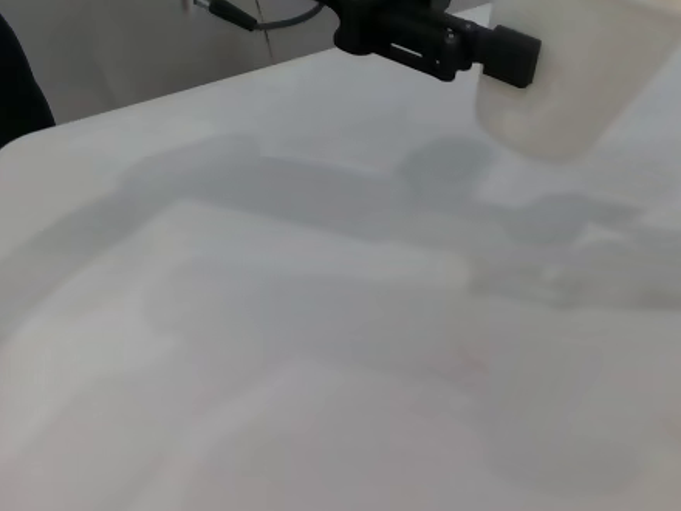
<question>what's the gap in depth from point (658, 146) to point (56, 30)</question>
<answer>around 1311 mm</answer>
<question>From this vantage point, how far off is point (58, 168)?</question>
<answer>around 631 mm</answer>
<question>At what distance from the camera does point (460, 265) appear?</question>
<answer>around 462 mm</answer>
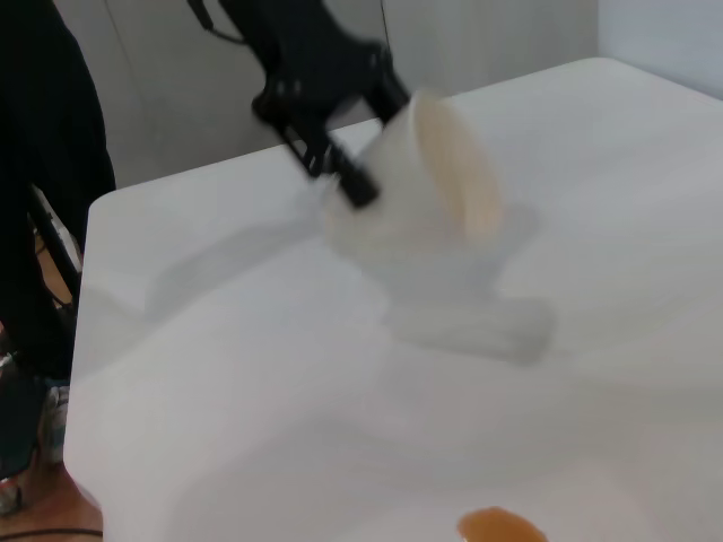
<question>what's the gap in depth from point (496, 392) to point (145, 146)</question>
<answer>around 1484 mm</answer>
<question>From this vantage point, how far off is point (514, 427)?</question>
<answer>around 354 mm</answer>
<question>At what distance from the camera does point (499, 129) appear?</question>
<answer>around 662 mm</answer>
